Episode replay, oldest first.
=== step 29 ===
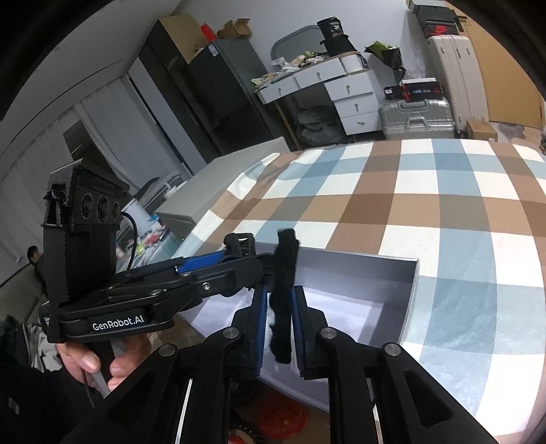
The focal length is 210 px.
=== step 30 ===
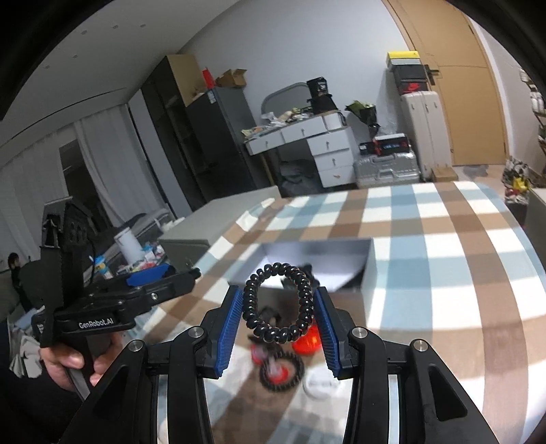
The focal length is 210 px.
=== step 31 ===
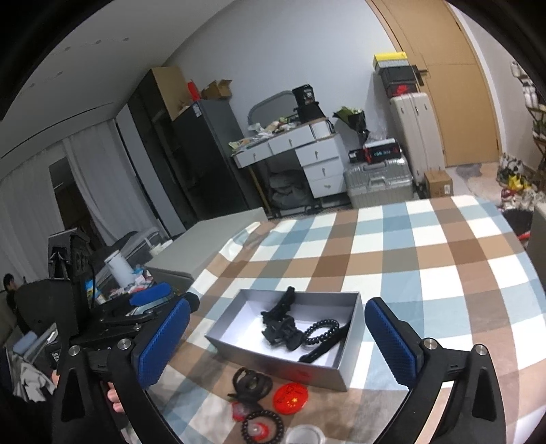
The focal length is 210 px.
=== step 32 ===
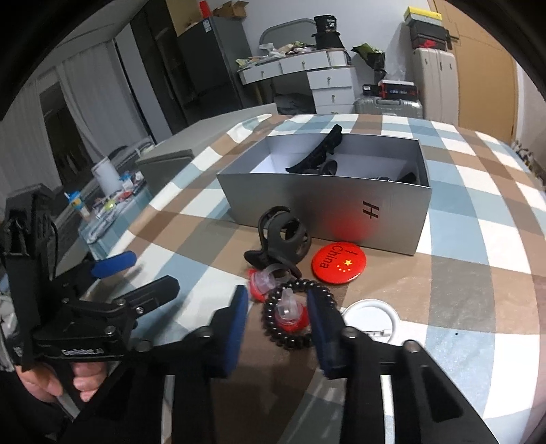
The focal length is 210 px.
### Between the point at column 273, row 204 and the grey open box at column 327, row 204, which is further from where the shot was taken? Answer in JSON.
{"value": "point at column 273, row 204"}

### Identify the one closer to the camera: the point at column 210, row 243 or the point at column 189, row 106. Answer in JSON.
{"value": "point at column 210, row 243"}

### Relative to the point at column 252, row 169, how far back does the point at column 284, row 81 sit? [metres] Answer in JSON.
{"value_m": 1.48}

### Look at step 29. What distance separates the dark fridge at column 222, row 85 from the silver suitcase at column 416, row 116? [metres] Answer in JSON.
{"value_m": 1.67}

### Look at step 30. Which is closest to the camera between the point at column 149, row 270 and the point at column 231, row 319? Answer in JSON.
{"value": "point at column 231, row 319"}

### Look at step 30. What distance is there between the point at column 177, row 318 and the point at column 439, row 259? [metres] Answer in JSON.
{"value_m": 0.45}

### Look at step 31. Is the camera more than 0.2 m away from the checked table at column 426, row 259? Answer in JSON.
{"value": true}

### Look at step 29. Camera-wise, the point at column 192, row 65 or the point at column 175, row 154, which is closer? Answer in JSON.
{"value": "point at column 192, row 65"}

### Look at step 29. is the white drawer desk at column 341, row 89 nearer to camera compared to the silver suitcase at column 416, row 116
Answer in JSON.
{"value": false}

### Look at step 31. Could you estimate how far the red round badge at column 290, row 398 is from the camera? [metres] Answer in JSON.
{"value_m": 0.18}

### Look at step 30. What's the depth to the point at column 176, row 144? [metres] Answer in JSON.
{"value_m": 2.34}

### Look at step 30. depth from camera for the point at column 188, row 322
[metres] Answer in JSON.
{"value_m": 0.33}

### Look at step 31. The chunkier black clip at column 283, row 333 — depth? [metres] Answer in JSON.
{"value_m": 0.25}

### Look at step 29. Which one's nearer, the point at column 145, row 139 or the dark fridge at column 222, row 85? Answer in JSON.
{"value": "dark fridge at column 222, row 85"}

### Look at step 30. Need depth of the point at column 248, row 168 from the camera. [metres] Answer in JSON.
{"value_m": 2.03}

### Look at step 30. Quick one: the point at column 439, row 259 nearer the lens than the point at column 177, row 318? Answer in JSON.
{"value": true}

